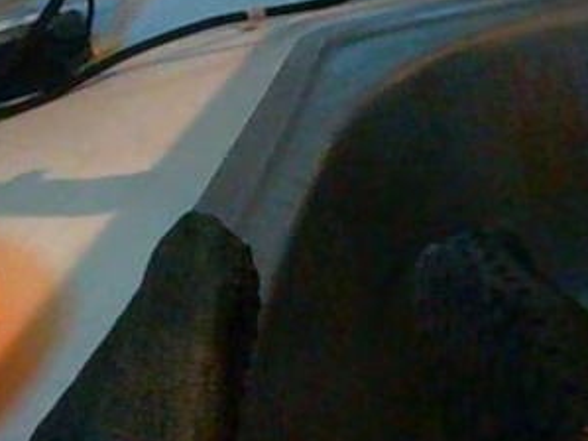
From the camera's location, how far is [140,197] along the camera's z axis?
0.257m

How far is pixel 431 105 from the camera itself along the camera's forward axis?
294 millimetres

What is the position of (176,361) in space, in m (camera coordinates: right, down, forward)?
(-0.010, 0.012, 0.068)

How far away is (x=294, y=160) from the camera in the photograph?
0.241 metres

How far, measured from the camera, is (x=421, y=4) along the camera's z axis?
1.139ft

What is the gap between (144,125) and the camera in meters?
0.326

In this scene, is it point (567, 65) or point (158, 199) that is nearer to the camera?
point (158, 199)

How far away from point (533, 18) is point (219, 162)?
13.7cm

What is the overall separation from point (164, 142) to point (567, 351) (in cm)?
24.2

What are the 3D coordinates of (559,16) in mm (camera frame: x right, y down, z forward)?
(101, -78, 295)

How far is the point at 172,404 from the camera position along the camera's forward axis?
6.4cm

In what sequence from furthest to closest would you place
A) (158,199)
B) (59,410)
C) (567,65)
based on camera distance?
1. (567,65)
2. (158,199)
3. (59,410)

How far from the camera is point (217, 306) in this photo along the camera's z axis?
7.8 cm

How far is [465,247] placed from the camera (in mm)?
94

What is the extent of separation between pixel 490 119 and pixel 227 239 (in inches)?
9.04

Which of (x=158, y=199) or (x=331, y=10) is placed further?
(x=331, y=10)

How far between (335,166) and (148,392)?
185mm

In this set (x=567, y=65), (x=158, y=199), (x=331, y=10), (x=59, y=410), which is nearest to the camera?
(x=59, y=410)

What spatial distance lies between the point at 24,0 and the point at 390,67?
266 millimetres

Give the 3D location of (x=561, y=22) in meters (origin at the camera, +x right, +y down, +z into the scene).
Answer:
(0.101, -0.075, 0.293)

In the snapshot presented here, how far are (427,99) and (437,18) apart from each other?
0.051 meters

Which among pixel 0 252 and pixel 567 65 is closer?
pixel 0 252

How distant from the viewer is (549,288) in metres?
0.082
